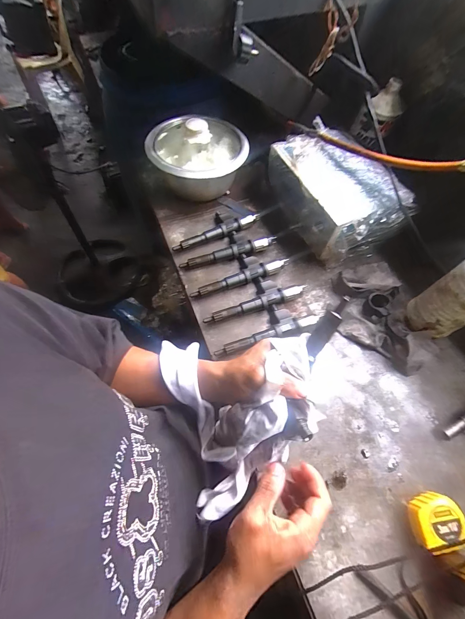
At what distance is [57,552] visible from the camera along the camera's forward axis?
15.4 cm

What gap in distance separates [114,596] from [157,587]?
56mm

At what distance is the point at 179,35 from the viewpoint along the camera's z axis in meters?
0.46

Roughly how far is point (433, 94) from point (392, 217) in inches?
9.26

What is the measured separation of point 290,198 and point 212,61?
0.30 metres

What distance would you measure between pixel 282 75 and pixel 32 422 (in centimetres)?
69.7

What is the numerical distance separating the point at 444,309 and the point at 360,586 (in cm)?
41.1

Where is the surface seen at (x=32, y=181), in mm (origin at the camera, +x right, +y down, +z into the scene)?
(-831, -535, 1147)

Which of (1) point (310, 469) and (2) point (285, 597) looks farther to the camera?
(2) point (285, 597)

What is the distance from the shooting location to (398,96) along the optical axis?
0.55m

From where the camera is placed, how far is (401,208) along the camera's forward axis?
53.2cm

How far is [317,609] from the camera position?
1.140ft

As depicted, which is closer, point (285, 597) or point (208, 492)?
point (208, 492)

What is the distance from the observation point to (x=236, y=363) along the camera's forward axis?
12.62 inches

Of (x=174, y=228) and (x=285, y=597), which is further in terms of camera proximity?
(x=285, y=597)

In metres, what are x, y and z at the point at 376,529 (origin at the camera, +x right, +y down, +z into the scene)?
(0.202, 0.308, 0.390)

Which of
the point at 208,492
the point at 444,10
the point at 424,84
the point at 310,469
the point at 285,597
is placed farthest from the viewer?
the point at 285,597

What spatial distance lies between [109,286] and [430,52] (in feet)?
5.56

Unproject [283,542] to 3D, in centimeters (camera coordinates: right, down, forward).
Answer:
(4.7, 21.1, 25.3)

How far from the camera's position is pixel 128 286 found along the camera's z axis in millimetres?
1648

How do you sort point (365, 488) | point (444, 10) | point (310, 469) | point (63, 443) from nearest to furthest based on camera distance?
point (63, 443) < point (310, 469) < point (365, 488) < point (444, 10)

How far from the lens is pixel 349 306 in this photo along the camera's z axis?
0.55 meters

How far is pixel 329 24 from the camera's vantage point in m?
0.49
